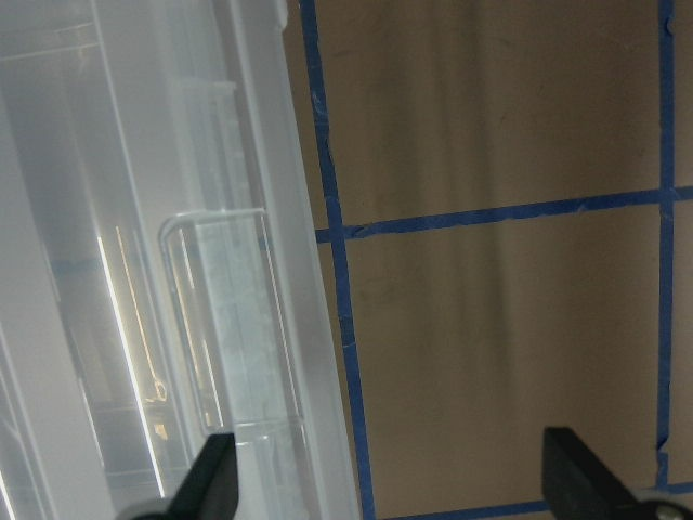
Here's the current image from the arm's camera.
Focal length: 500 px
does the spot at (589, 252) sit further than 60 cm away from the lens no
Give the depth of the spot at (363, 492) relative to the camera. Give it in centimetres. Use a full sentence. The camera sees the spot at (363, 492) at a depth of 40.5 cm.
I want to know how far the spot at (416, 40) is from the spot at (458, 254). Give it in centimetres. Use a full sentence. distance from the spot at (416, 40) to the spot at (458, 254) is roughly 14.9 cm
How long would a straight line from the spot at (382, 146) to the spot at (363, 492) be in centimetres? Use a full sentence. The distance of the spot at (382, 146) from the spot at (363, 492) is about 27.1 cm.
